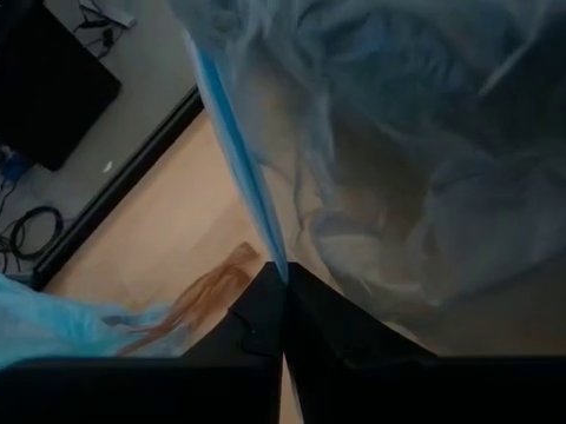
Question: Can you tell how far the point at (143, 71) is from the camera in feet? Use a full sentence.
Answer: The z-distance from the camera to the point at (143, 71) is 6.7 feet.

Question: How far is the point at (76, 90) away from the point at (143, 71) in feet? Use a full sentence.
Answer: The point at (143, 71) lies at a distance from the point at (76, 90) of about 1.3 feet.

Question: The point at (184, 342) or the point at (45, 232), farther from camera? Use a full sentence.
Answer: In terms of distance to the camera, between the point at (184, 342) and the point at (45, 232) the larger belongs to the point at (45, 232).

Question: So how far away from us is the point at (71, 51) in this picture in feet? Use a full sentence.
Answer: Along the camera's viewing axis, the point at (71, 51) is 5.6 feet out.

